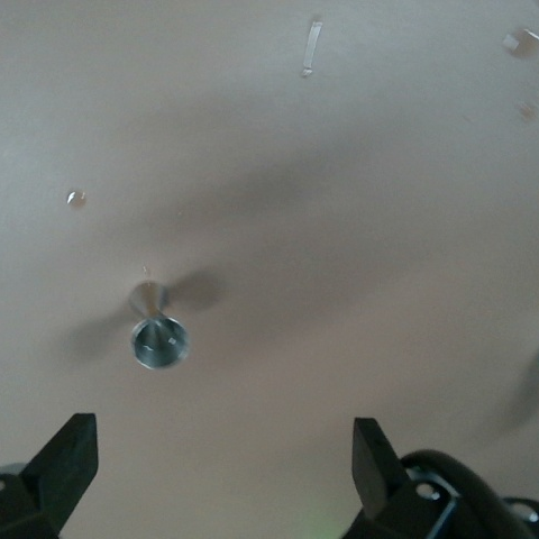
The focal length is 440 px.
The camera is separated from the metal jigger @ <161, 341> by 37.1 centimeters.
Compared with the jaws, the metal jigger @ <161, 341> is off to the left.
